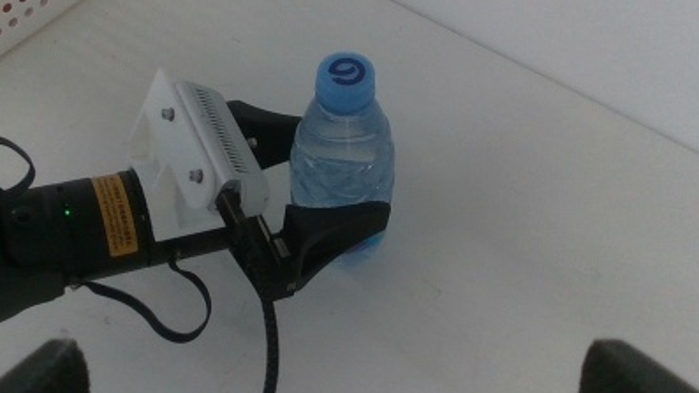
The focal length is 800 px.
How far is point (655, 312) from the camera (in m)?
0.537
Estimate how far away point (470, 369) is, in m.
0.517
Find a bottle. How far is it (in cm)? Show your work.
Location: (344, 155)
Endpoints: (298, 130), (389, 130)
Size in pixels = 389 − 298 = 91 px
Actual size ≈ 5.3 cm
Distance from the camera = focal length × actual size ÷ size in pixels = 800 × 5.3 ÷ 91 = 46.6 cm
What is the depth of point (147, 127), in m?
0.428
